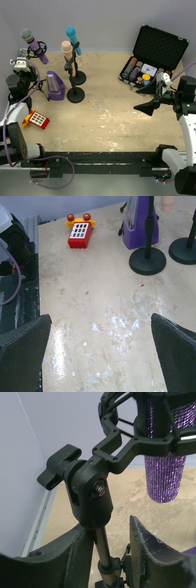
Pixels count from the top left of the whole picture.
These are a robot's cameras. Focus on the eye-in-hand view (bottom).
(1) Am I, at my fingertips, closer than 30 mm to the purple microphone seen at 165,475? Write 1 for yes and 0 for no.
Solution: 0
